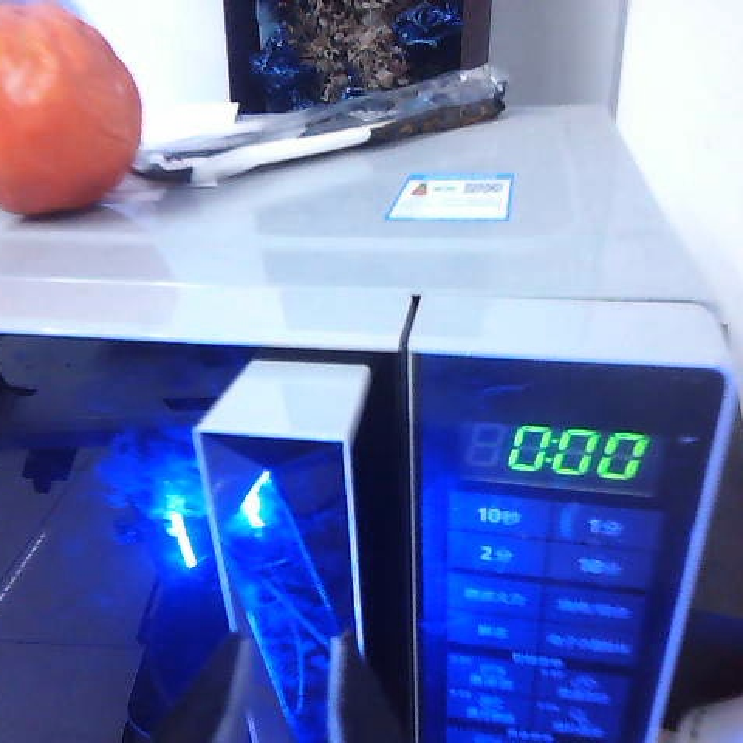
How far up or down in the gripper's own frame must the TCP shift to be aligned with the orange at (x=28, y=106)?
3.2 centimetres up
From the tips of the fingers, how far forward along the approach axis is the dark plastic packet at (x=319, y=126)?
32.4 centimetres
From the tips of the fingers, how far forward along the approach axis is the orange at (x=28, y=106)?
18.9 centimetres
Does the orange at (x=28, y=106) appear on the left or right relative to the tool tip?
Left
